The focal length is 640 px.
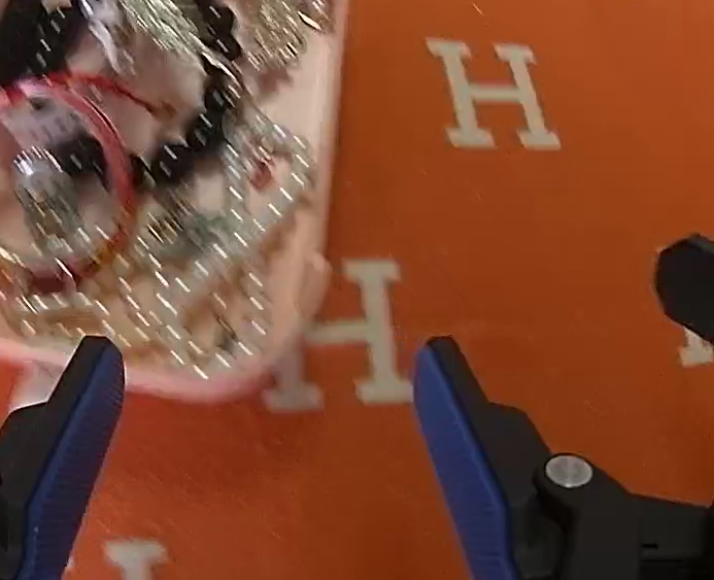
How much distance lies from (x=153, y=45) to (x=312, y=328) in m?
0.10

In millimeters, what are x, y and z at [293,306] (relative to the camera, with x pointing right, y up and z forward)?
(-19, -5, 188)

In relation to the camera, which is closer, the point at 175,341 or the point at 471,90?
the point at 175,341

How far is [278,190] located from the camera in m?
0.20

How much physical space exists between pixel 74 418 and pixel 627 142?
22.3 cm

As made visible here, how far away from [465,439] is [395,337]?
0.11m

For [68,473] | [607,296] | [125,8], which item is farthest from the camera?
[607,296]

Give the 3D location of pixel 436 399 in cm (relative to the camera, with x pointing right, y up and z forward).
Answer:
(1.4, -1.9, 10.8)

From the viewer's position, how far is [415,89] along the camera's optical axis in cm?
22.5

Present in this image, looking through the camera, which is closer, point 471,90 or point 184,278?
point 184,278

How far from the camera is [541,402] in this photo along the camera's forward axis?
0.667 feet

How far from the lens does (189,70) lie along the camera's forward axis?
18.9 centimetres

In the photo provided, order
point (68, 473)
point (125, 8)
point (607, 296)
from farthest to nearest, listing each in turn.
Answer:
point (607, 296) > point (125, 8) > point (68, 473)

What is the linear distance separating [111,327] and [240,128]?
0.08m

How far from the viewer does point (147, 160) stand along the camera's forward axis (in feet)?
0.63

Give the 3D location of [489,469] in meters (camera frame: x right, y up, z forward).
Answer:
(0.019, -0.026, 0.087)

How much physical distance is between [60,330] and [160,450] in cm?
4.7

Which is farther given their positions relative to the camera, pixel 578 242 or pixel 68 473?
pixel 578 242

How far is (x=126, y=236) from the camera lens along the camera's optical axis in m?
0.19

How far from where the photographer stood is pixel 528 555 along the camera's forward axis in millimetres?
75

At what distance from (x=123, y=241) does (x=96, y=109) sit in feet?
0.14

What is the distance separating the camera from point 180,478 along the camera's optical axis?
7.09 inches

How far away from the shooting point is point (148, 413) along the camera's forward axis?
0.18 m
